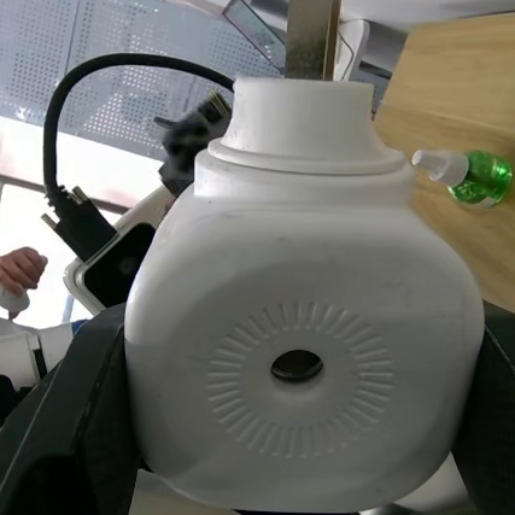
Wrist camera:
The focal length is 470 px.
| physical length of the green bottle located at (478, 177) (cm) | 6.1 |
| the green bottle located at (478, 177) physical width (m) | 0.039 |
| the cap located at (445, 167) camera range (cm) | 37.1 |
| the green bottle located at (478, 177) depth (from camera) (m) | 0.372 |
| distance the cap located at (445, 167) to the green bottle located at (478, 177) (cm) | 2.8 |
